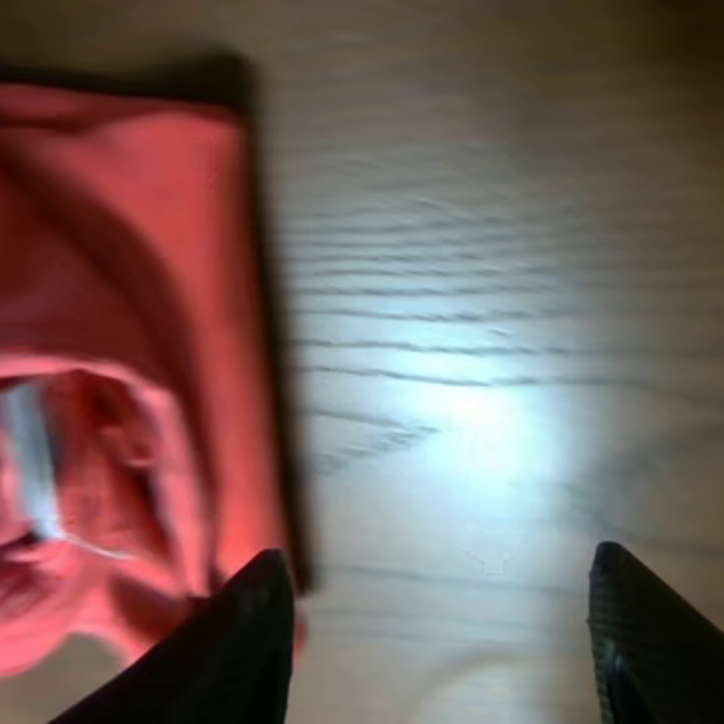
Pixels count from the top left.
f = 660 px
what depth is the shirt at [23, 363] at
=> Around 146 millimeters.
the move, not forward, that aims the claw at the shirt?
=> Left by 93 millimeters, up by 10 millimeters.
